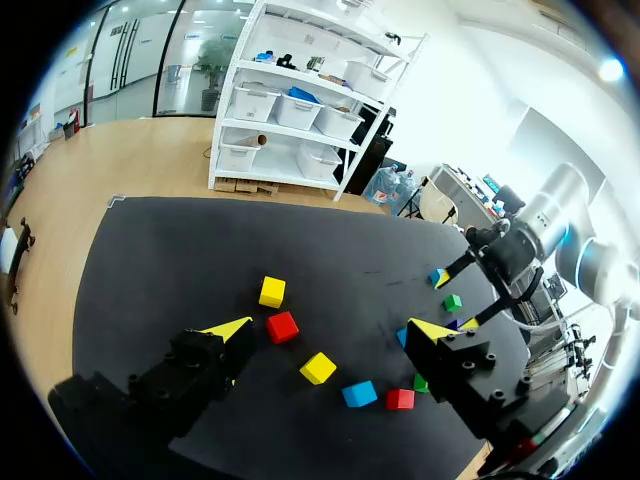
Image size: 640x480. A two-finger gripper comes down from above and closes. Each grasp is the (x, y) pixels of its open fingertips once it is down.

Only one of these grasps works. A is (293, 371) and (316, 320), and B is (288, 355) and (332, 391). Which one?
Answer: B

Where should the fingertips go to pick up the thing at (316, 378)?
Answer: [[300, 355], [328, 383]]

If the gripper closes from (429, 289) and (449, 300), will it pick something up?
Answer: No

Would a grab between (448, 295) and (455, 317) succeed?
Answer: Yes

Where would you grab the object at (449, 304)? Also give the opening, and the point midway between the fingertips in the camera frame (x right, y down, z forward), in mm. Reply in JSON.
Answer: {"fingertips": [[446, 292], [452, 319]], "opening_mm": 77, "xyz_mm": [292, 149, 437]}

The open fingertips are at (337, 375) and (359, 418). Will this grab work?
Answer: Yes

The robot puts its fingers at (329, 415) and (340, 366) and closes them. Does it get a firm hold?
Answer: No

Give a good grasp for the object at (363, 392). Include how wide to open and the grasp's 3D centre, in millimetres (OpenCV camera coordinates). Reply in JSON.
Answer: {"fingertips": [[348, 375], [362, 413]], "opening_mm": 61, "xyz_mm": [35, 203, 231]}

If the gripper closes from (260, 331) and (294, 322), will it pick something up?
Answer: Yes

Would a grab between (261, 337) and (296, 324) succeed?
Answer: Yes

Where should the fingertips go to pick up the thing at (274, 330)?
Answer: [[254, 325], [304, 335]]

